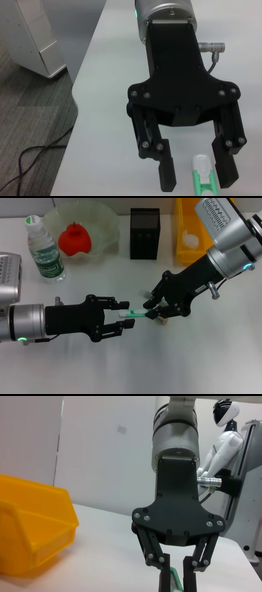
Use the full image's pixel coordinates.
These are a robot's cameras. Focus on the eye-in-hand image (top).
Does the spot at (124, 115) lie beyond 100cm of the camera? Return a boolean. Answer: False
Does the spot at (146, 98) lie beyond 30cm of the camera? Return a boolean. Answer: False
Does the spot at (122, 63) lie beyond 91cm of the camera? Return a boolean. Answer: False
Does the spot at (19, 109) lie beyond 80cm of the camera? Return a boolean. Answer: True
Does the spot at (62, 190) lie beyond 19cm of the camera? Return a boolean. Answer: True
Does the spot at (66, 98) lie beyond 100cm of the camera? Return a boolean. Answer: True
